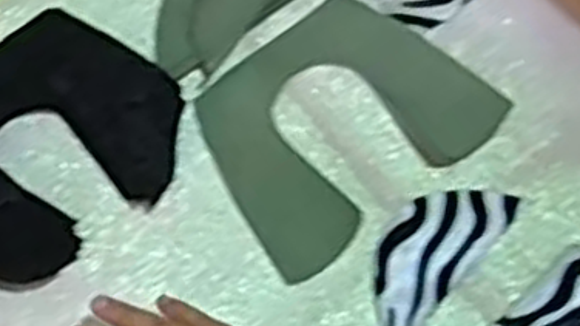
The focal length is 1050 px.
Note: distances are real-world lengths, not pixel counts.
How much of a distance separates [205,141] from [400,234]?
0.402 ft

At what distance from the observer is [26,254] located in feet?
1.896

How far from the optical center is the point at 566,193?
1.960ft

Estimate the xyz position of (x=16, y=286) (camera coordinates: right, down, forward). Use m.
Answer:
(-0.151, 0.068, 0.575)

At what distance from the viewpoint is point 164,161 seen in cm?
58.3

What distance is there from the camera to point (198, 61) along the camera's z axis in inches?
24.22

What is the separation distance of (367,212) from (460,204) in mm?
52

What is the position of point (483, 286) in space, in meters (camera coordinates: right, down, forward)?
(0.105, 0.067, 0.576)

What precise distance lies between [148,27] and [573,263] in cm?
27.6

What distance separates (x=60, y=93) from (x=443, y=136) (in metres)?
0.218

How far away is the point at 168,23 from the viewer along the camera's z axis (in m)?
0.622

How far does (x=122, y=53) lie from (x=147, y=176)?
0.245ft

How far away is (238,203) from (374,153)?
3.25 inches

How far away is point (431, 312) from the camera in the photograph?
1.877 ft

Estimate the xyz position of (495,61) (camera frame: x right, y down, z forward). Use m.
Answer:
(0.120, -0.059, 0.619)

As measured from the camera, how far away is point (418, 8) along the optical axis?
2.078 feet

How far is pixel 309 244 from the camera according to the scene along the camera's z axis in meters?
0.584

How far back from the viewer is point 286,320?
573 mm
